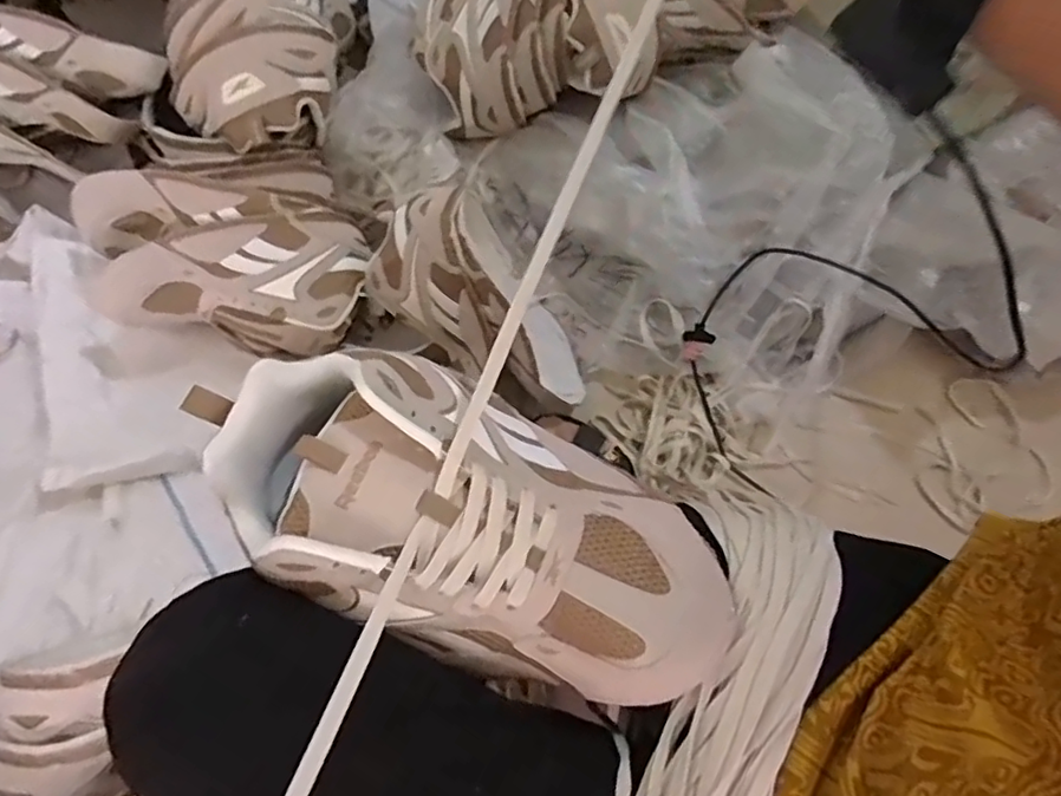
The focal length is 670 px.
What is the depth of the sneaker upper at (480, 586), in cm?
34.6
